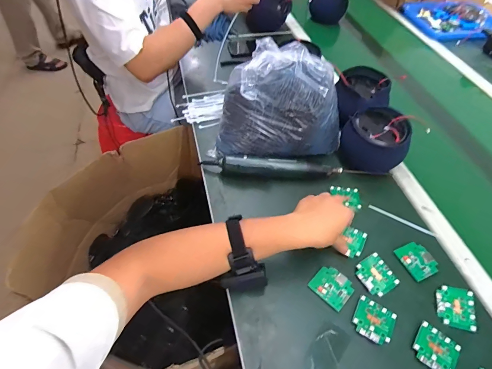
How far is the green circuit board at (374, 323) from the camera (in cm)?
45.2
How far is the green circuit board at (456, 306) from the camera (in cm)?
47.0
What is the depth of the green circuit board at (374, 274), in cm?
49.5
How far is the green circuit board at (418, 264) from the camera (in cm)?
51.8
